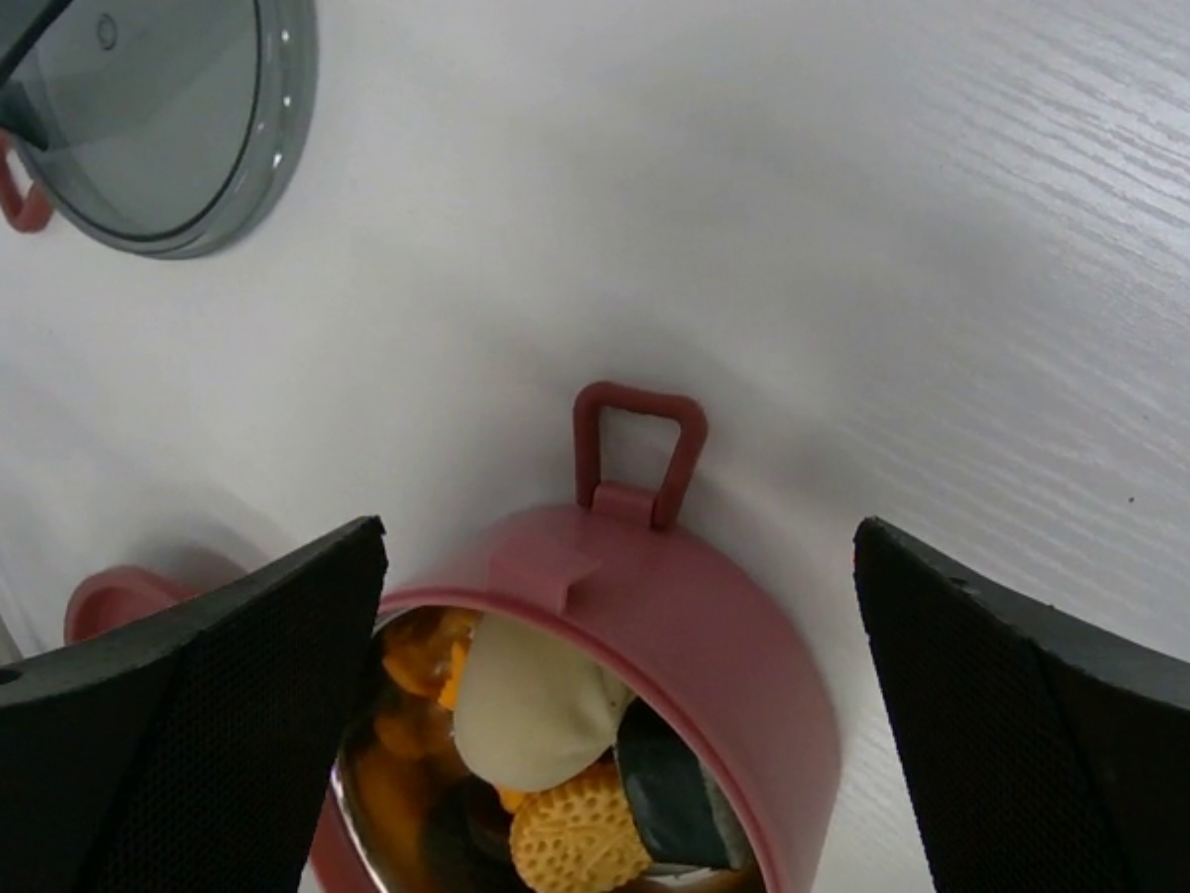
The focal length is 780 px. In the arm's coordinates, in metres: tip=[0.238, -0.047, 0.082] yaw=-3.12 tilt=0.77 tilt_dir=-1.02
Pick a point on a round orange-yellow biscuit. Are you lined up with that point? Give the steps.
Round orange-yellow biscuit: pixel (576, 838)
Where the gripper would land if lowered straight down: (732, 444)
Error right in the image ≈ -0.035 m
Error up in the image ≈ -0.119 m
Image right, in the arm's axes = (cos(yaw), sin(yaw)) = (cos(-3.12), sin(-3.12)) = (-1.000, -0.022)
Image up, in the arm's axes = (-sin(yaw), cos(yaw)) = (0.022, -1.000)
Move = error right × image right + error up × image up = -0.035 × (-1.000, -0.022) + (-0.119) × (0.022, -1.000) = (0.032, 0.120) m
Target = tip + move = (0.238, -0.047) + (0.032, 0.120) = (0.270, 0.073) m
Distance to move = √(0.032² + 0.120²) = 0.124 m
Lined up (within 0.02 m)? 0.124 ≥ 0.02, so no
